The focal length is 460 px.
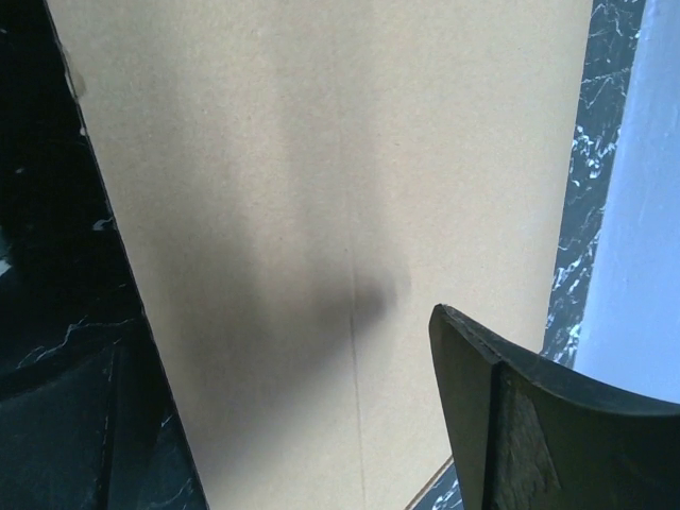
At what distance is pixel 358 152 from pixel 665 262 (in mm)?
602

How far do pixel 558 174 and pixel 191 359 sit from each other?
221mm

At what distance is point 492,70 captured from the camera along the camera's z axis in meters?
0.173

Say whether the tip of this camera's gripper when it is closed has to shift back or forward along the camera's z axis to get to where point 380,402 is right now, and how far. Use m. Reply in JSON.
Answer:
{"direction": "forward", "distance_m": 0.027}

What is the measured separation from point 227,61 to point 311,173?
0.116 ft

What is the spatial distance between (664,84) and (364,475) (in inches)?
21.96

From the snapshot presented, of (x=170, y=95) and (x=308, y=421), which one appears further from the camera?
(x=308, y=421)

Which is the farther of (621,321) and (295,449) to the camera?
(621,321)

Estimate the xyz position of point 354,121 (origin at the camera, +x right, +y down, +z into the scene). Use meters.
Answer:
(0.004, -0.036, 0.127)

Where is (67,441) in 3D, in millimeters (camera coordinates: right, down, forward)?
(-49, 34, 81)

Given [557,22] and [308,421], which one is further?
[557,22]

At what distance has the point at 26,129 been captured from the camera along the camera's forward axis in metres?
0.119

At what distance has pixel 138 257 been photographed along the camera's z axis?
0.092 m

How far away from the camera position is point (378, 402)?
0.574 feet

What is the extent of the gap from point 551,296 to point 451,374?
0.438 meters

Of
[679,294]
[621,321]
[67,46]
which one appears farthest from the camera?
[621,321]

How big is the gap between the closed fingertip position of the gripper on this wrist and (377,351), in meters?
0.034

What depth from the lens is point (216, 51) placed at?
0.093 m

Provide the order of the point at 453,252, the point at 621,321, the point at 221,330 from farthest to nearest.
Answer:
the point at 621,321 → the point at 453,252 → the point at 221,330

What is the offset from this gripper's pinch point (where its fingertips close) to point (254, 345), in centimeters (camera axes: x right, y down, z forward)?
(-1.1, 0.5, -2.7)

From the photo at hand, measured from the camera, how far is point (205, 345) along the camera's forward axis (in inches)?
4.32

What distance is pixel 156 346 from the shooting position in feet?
0.329

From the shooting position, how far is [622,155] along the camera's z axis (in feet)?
1.836

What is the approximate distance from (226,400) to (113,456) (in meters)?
0.030

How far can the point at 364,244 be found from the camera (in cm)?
14.4

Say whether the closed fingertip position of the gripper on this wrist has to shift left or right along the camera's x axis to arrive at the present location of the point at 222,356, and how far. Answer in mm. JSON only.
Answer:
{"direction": "left", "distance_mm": 18}

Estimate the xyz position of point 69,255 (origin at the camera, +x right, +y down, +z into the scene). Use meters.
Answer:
(-0.081, 0.000, 0.135)
